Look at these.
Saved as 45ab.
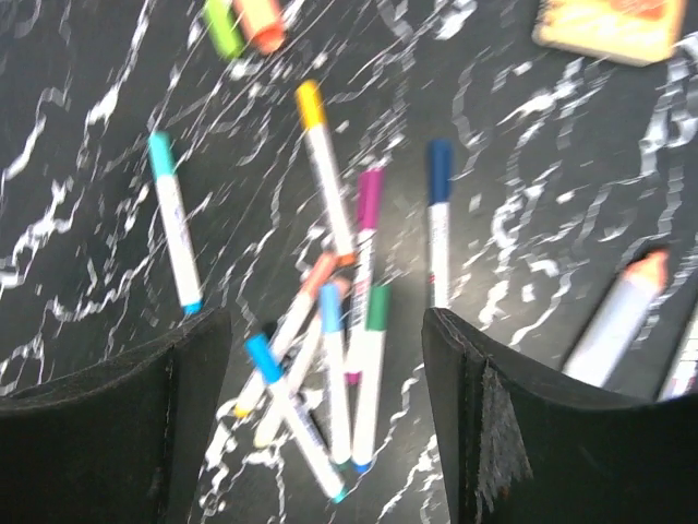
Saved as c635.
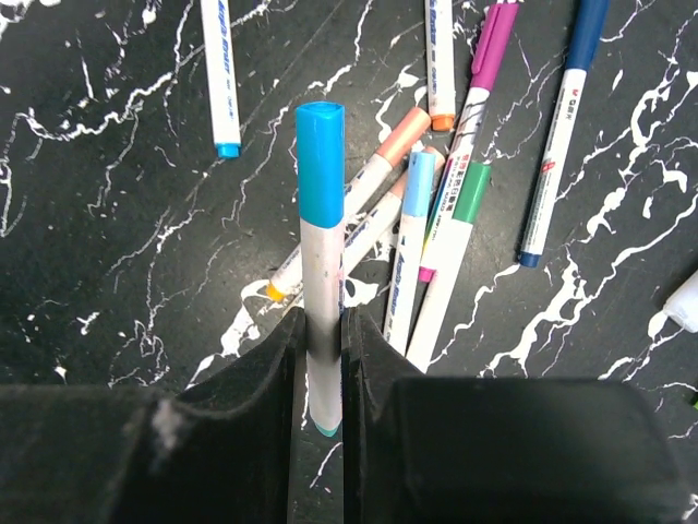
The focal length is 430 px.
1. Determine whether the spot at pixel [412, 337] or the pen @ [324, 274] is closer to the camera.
the pen @ [324, 274]
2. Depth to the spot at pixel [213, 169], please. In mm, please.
222 mm
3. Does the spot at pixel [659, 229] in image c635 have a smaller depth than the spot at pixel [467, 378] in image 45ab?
no
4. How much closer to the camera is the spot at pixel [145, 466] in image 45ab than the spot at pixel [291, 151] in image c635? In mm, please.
139 mm
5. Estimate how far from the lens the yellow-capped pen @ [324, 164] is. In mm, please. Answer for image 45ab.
281 mm
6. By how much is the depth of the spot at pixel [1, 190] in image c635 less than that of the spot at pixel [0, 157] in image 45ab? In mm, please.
81 mm
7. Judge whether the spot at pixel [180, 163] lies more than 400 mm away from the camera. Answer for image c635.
no
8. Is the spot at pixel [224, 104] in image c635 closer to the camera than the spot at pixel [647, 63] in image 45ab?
yes
